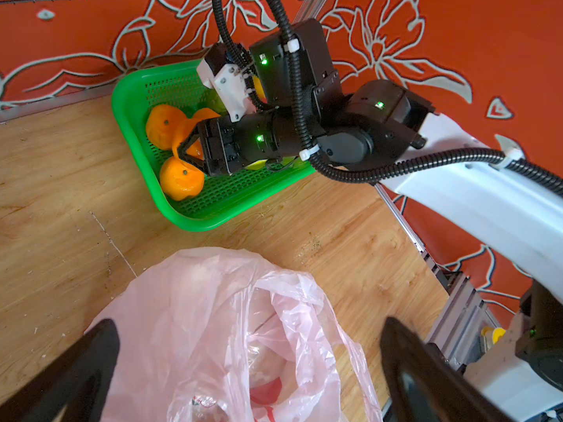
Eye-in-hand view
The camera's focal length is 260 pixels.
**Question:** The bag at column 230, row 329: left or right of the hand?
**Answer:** left

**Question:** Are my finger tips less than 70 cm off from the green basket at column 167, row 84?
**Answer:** yes

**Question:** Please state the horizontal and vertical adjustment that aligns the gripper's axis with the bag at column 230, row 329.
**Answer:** left: 1.2 cm / down: 10.4 cm

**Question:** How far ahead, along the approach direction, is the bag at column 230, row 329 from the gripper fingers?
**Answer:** 7.6 cm

